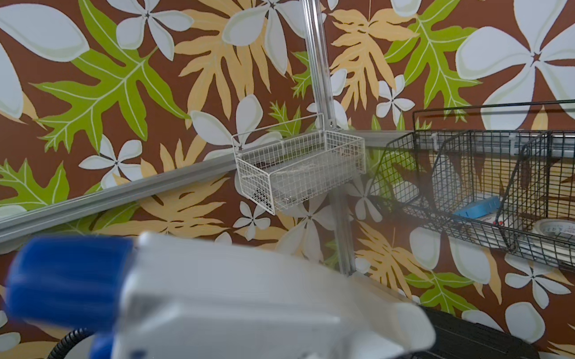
the surface at (475,14) z-depth: 45.7 centimetres
lens-to-surface at (478,80) distance: 47.7 centimetres
the surface at (89,89) camera distance: 55.7 centimetres
less depth (the surface at (499,325) vs the surface at (328,19)): the surface at (499,325)
